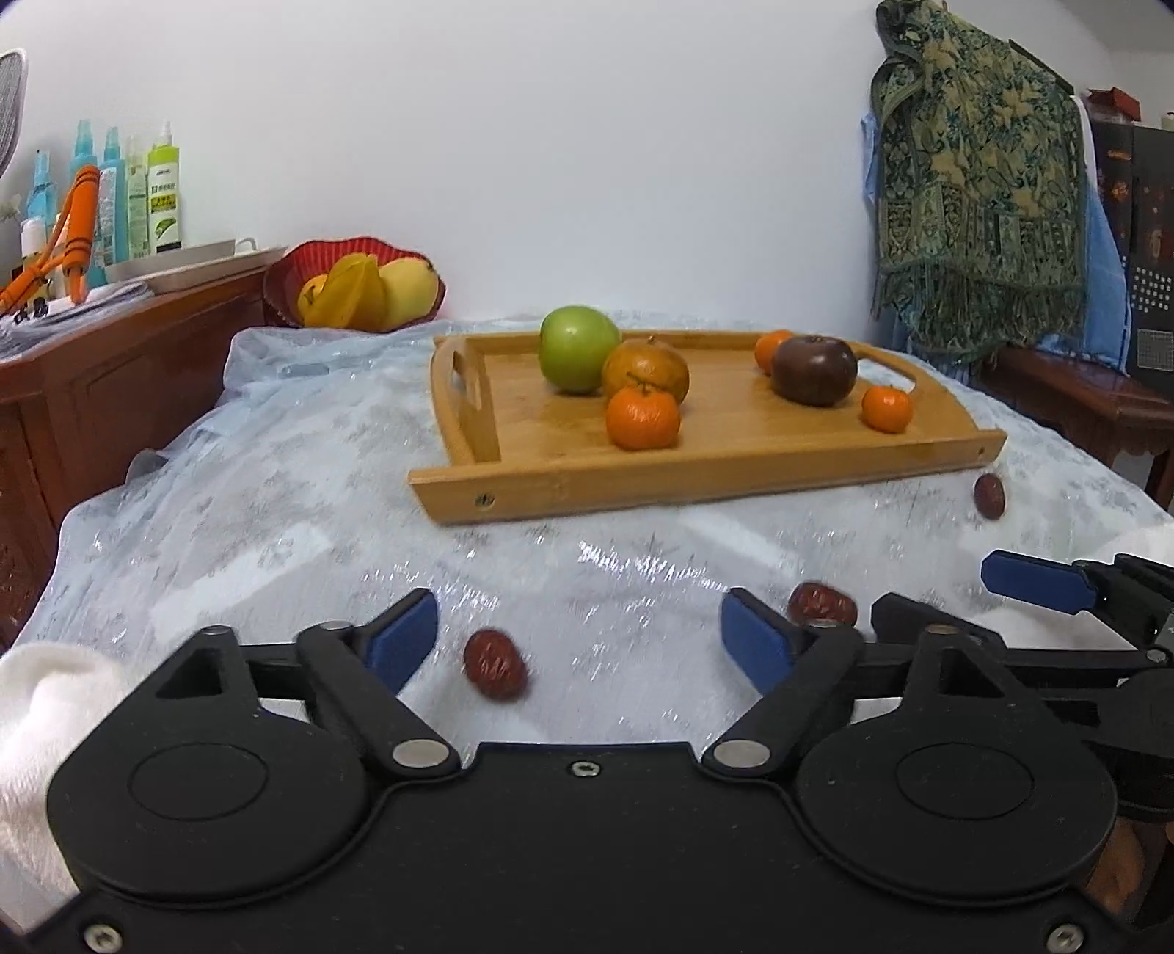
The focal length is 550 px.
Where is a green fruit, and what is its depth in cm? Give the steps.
Pixel: (577, 339)
Endpoints: (556, 386), (592, 309)
Size in the image = √((592 − 556)² + (386 − 309)²) = 85 px
True size ≈ 5.8 cm
Depth = focal length × true size ÷ size in the image = 550 × 5.8 ÷ 85 = 37.5 cm
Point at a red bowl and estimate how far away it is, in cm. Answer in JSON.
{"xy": [312, 260], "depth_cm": 62.8}
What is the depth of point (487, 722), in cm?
16.0
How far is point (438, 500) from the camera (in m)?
0.236
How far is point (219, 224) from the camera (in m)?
0.633
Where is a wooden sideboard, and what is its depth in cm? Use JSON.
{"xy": [144, 395], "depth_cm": 33.8}
